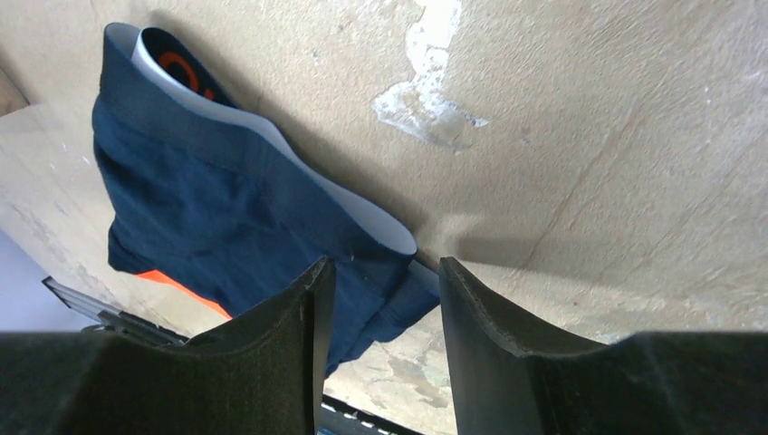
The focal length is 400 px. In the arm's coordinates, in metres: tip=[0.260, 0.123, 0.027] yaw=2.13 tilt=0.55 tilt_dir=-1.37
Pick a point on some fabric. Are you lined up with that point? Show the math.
Fabric: pixel (230, 215)
Spot straight below the gripper: (391, 258)
Gap right in the picture ~ -0.080 m
Gap up in the picture ~ -0.005 m (measured parallel to the ground, though from here the point appears above the landing spot)
Picture right, in the arm's axes = (cos(yaw), sin(yaw)) = (cos(2.13), sin(2.13)) = (-0.531, 0.848)
Picture up, in the arm's axes = (-sin(yaw), cos(yaw)) = (-0.848, -0.531)
Move = gap right * picture right + gap up * picture up = -0.080 * (-0.531, 0.848) + (-0.005) * (-0.848, -0.531) = (0.047, -0.065) m
Goal = tip + move = (0.260, 0.123) + (0.047, -0.065) = (0.307, 0.058) m
Length of the move = sqrt(0.047**2 + (-0.065)**2) = 0.080 m
Lined up (within 0.02 m)? 0.080 >= 0.02, so no
